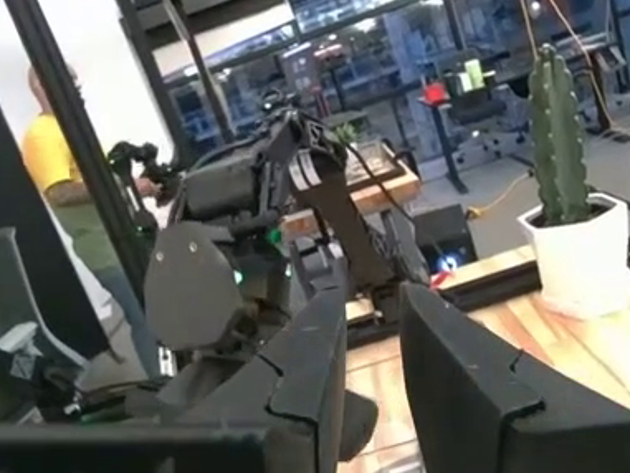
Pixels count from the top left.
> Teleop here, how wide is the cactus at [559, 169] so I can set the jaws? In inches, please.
around 2.4 in
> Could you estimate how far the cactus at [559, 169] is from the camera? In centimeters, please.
around 71.6 cm
